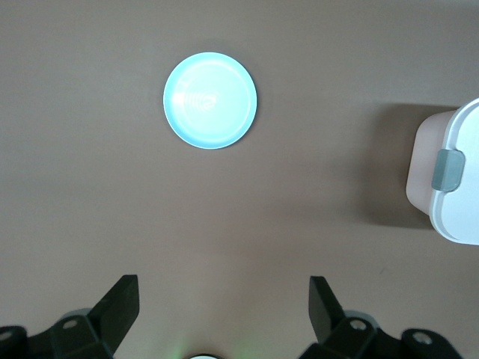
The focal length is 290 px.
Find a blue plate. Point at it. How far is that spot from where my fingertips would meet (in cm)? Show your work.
Where the fingertips would meet: pixel (223, 292), depth ≈ 16.4 cm
Blue plate: pixel (210, 100), depth ≈ 57.9 cm
Ahead = object depth - fingertip depth = 57.9 - 16.4 = 41.5 cm
Right of the fingertips ≈ -5.2 cm
Down from the fingertips ≈ -22.7 cm
Distance = √(ahead² + right² + down²) = √(41.5² + (-5.2)² + (-22.7)²) = 47.6 cm
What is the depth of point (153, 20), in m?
0.560
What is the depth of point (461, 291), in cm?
64.9
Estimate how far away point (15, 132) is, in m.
0.613
